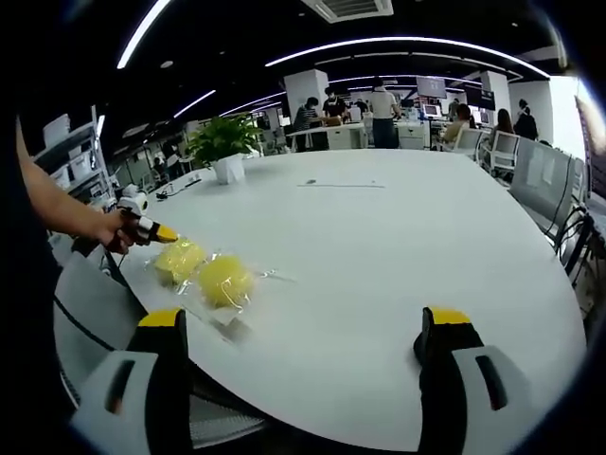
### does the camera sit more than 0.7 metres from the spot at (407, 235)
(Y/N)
N.

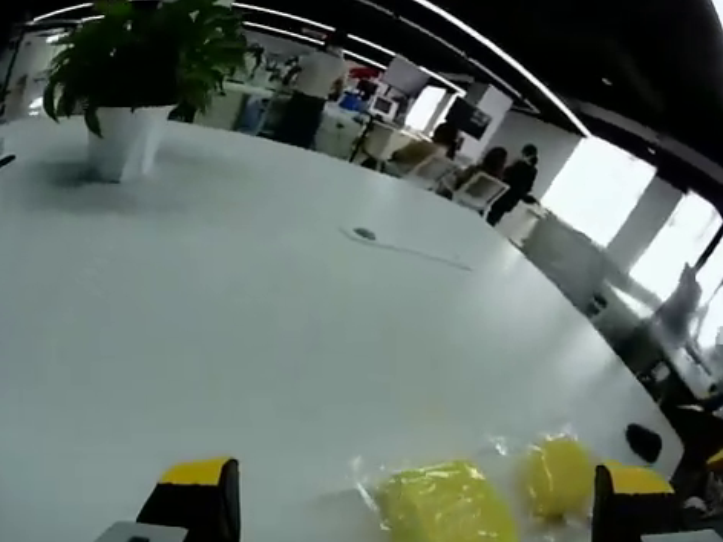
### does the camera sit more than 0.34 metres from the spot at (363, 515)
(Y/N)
N.

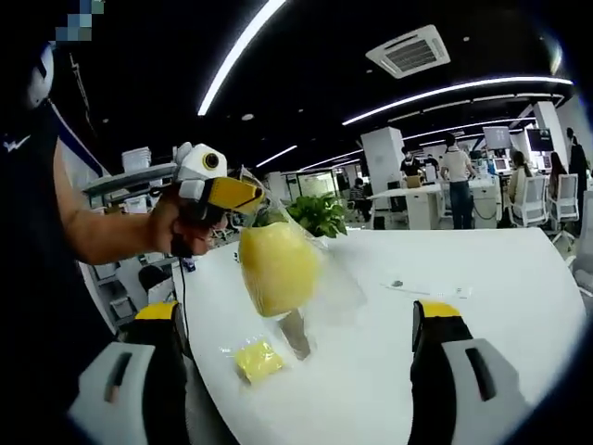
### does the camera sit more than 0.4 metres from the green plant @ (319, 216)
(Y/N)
Y.

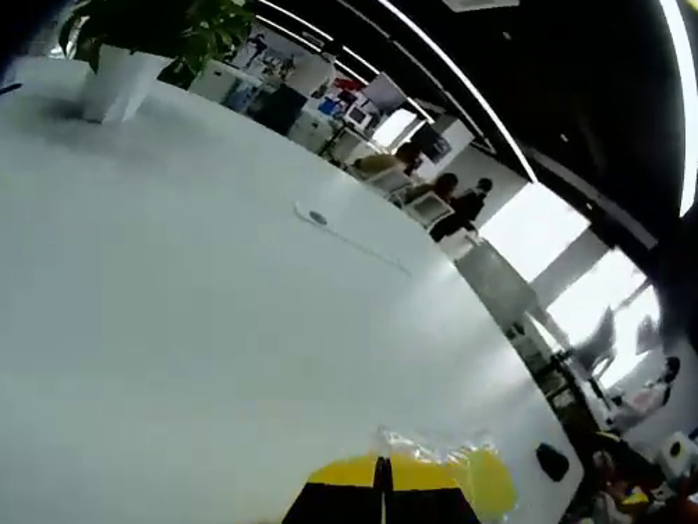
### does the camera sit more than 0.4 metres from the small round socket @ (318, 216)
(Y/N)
Y.

